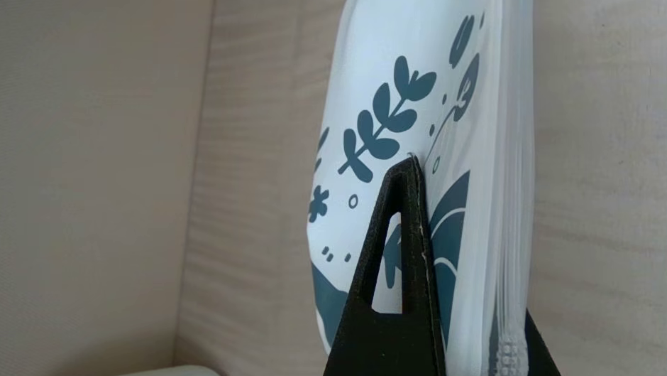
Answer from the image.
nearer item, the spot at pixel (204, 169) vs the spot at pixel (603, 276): spot at pixel (603, 276)
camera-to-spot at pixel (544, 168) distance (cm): 18.0
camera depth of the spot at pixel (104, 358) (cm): 30.8
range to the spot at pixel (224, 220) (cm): 32.4
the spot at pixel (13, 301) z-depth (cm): 27.5
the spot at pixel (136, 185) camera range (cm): 32.6
